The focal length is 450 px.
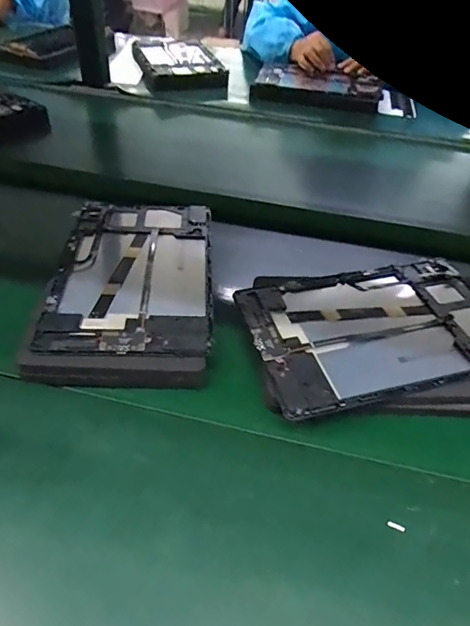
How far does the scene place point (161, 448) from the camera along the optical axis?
338mm

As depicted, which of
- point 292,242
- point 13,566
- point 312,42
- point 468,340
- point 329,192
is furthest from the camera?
point 329,192

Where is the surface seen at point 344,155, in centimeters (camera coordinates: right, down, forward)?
(24.5, -35.3, 101.8)

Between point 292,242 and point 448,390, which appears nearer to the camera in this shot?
point 448,390

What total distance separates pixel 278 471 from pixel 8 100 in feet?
2.340

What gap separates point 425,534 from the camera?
30.4 centimetres

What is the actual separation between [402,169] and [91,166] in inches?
26.36

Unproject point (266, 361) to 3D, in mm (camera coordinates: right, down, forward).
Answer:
(26, 41, 379)

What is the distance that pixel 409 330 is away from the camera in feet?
1.357

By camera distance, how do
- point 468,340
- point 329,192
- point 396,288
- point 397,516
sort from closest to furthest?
point 397,516 → point 468,340 → point 396,288 → point 329,192

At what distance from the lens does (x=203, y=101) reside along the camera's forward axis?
34.73 inches

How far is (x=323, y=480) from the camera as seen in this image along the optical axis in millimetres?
331

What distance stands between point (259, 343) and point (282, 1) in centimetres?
81.9

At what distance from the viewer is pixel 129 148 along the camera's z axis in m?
0.924

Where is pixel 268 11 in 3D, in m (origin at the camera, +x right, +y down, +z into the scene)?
(0.067, -0.606, 0.911)

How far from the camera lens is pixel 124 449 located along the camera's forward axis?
1.106 ft

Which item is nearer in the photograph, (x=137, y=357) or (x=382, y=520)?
(x=382, y=520)

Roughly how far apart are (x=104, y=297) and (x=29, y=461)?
157mm

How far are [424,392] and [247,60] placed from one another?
2.825ft

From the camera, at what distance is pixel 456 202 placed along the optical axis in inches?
40.04

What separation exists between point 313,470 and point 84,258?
11.90 inches

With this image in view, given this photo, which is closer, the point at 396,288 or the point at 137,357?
the point at 137,357

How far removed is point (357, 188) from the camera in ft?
3.482
